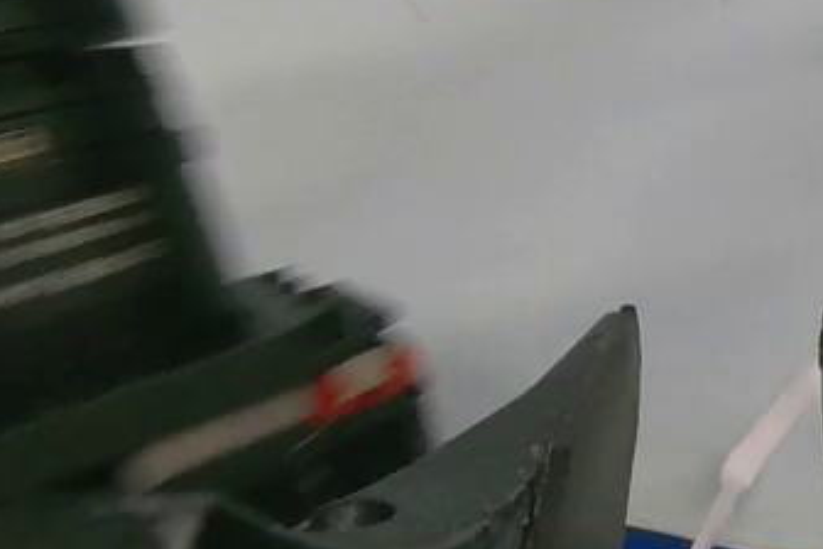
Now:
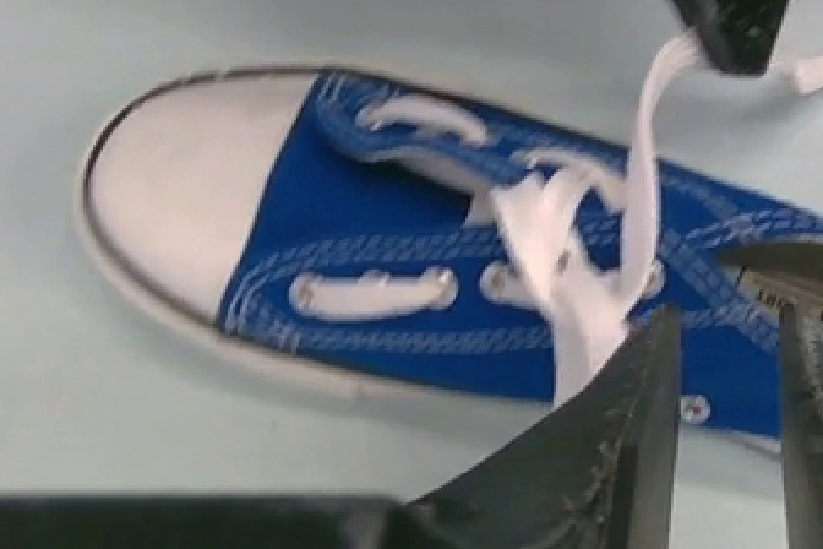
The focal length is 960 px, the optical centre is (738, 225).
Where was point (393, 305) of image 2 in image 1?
out of view
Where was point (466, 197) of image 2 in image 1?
out of view
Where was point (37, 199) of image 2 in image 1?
out of view
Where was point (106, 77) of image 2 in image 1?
hidden
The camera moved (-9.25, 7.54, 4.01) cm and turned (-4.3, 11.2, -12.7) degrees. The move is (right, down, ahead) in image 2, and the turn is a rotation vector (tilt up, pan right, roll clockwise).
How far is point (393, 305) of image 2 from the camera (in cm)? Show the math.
Same point in image 1: out of view, so can't triangulate
Estimated depth ≈ 22.4 cm
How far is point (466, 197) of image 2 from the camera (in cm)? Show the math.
Same point in image 1: out of view, so can't triangulate
Estimated depth ≈ 24.3 cm
